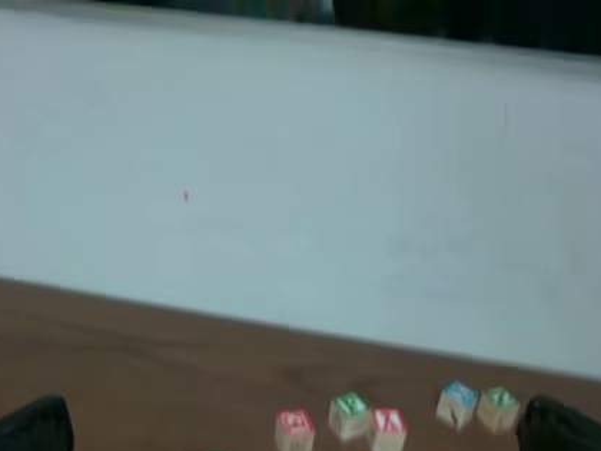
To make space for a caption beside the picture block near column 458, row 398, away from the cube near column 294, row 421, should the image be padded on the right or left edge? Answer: right
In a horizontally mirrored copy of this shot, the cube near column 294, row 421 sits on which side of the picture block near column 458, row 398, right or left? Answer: right
